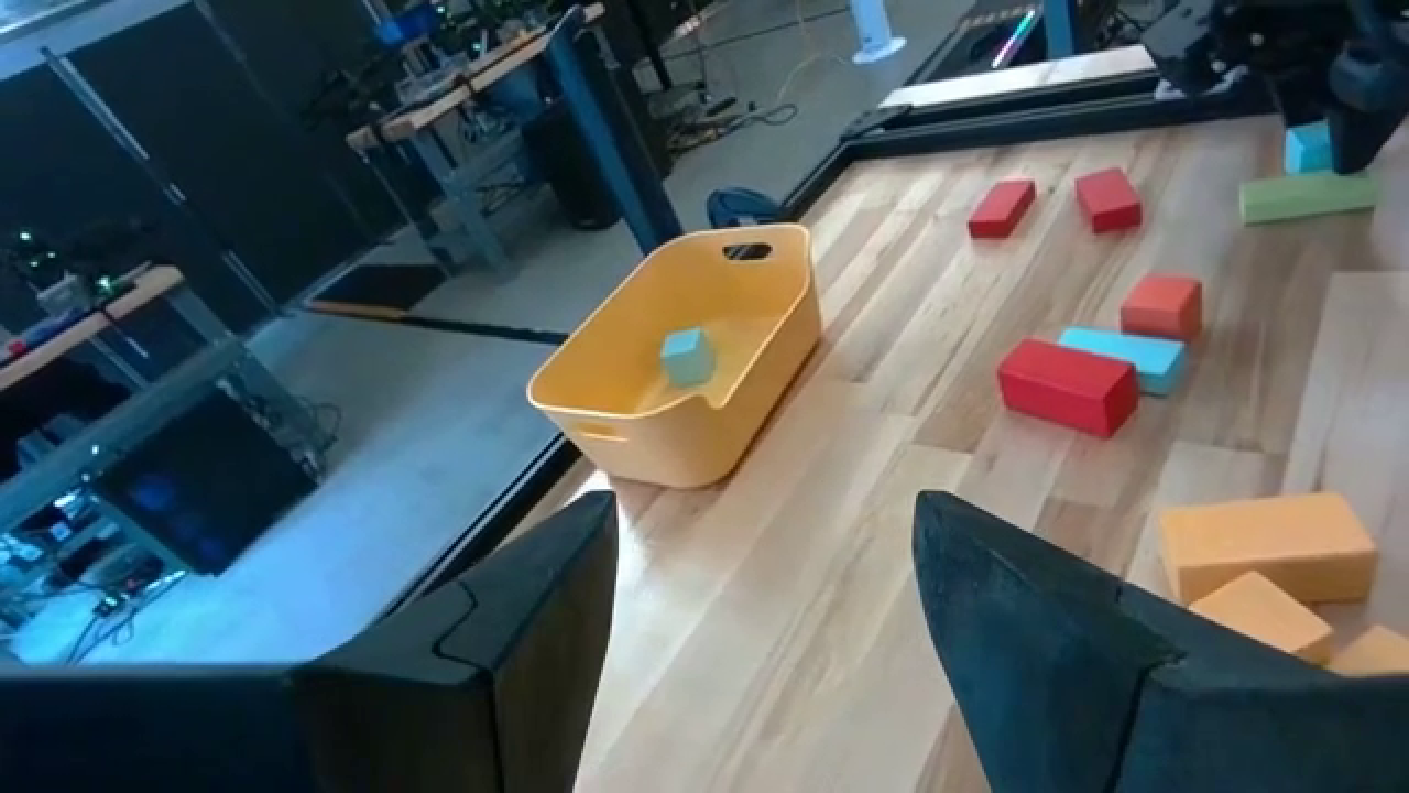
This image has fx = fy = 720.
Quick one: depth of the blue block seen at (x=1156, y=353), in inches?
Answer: 14.4
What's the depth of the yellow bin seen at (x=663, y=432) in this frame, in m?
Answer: 0.414
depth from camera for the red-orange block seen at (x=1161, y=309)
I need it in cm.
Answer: 37.3
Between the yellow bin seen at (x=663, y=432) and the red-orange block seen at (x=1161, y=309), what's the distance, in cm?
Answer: 27.6
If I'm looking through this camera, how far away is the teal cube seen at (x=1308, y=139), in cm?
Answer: 43.3
